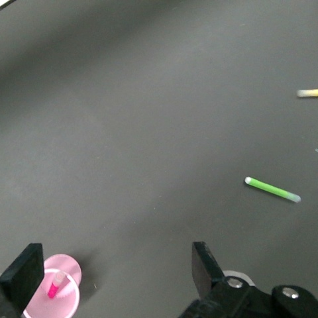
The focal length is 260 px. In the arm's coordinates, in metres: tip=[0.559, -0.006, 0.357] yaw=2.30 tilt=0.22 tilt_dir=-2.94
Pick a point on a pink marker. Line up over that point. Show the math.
Pink marker: pixel (56, 287)
Where the gripper would land: (110, 211)
Error right in the image: about -0.104 m
Error up in the image: about -0.135 m
Image right, in the arm's axes = (cos(yaw), sin(yaw)) = (cos(2.30), sin(2.30)) = (-0.666, 0.746)
Image up, in the arm's axes = (-sin(yaw), cos(yaw)) = (-0.746, -0.666)
Move = error right * image right + error up * image up = -0.104 * (-0.666, 0.746) + (-0.135) * (-0.746, -0.666) = (0.170, 0.012) m
Goal = tip + move = (0.559, -0.006) + (0.170, 0.012) = (0.729, 0.006) m
Distance to move = sqrt(0.170^2 + 0.012^2) = 0.170 m
Lined up before moving (within 0.02 m)? 0.170 >= 0.02, so no
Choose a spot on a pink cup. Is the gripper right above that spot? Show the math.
Pink cup: pixel (63, 300)
Where the gripper would land: (110, 211)
Error right in the image: about -0.088 m
Error up in the image: about -0.155 m
Image right, in the arm's axes = (cos(yaw), sin(yaw)) = (cos(2.30), sin(2.30)) = (-0.666, 0.746)
Image up, in the arm's axes = (-sin(yaw), cos(yaw)) = (-0.746, -0.666)
Move = error right * image right + error up * image up = -0.088 * (-0.666, 0.746) + (-0.155) * (-0.746, -0.666) = (0.174, 0.038) m
Goal = tip + move = (0.559, -0.006) + (0.174, 0.038) = (0.733, 0.032) m
Distance to move = sqrt(0.174^2 + 0.038^2) = 0.178 m
Lined up (within 0.02 m)? 0.178 >= 0.02, so no
